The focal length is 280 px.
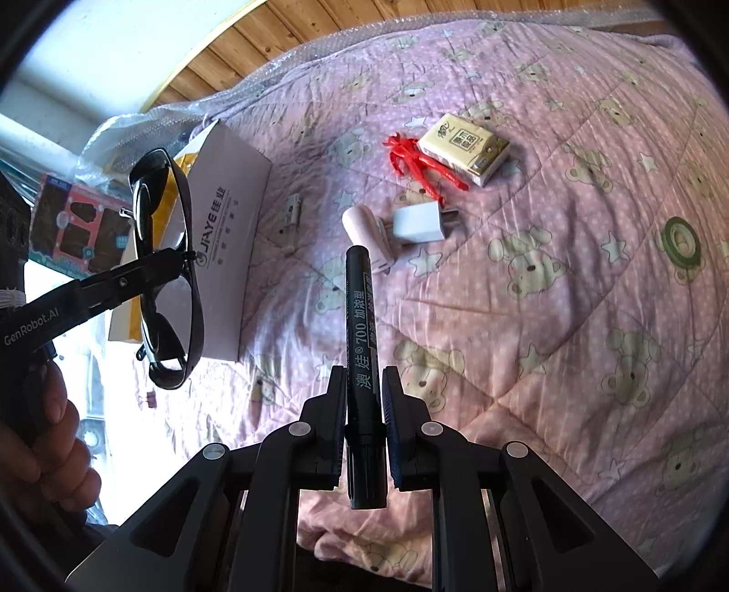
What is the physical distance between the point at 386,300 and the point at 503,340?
0.340ft

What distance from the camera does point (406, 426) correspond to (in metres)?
0.08

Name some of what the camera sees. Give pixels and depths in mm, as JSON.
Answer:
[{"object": "black marker", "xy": [360, 328], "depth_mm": 125}, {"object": "charger", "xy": [422, 223], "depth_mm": 226}]

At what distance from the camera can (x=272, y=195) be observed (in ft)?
1.18

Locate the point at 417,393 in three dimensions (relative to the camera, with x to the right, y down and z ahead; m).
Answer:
(0.043, 0.071, 0.207)

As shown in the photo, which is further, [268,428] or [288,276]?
[288,276]

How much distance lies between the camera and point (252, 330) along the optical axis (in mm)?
308

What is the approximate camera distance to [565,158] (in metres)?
0.19

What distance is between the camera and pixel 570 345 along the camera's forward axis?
6.39 inches

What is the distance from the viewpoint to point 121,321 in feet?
1.09

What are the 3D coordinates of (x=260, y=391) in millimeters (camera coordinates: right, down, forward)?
(-109, 97, 280)

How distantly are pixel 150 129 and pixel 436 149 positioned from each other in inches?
33.56

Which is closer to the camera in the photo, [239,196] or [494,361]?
[494,361]

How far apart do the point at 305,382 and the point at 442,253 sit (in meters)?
0.17

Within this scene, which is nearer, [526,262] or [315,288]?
[526,262]

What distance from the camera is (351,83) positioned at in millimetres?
370

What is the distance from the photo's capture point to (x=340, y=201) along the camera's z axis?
298 millimetres

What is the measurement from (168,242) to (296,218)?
0.15m
